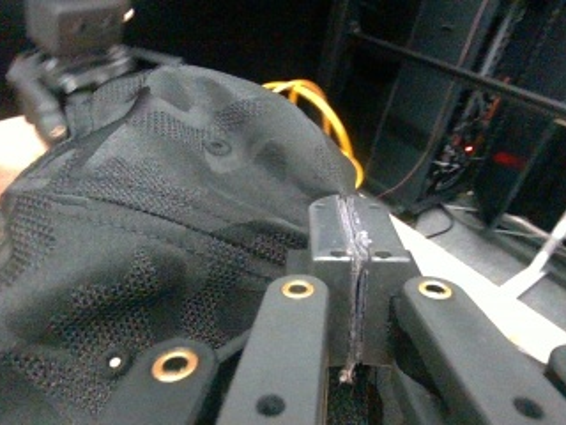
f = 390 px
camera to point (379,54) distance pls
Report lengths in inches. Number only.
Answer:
57.8
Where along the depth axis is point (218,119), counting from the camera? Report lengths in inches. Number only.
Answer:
5.3
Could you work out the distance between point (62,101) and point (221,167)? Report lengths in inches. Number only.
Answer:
5.8
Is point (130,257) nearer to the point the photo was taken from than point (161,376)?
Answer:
No
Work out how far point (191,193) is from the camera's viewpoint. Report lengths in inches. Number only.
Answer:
4.1
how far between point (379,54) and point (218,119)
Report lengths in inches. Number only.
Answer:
59.4
